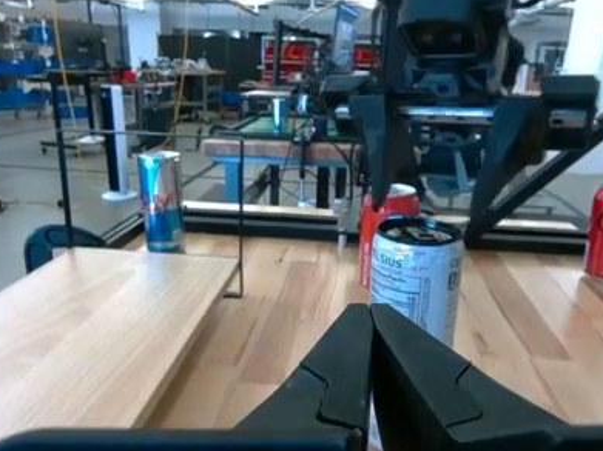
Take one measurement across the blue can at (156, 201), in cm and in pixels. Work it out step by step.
Physical span ≈ 4.9 cm
Edges: (143, 203), (180, 200)
Span in pixels = √((180 - 143)² + (203 - 200)²) = 37 px
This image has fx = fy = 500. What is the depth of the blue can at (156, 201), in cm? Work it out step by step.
Depth = focal length · physical span / span in pixels = 500 · 4.9 / 37 = 66.2 cm
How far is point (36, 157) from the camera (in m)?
5.103
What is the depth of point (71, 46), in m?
4.171
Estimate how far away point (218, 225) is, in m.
0.796
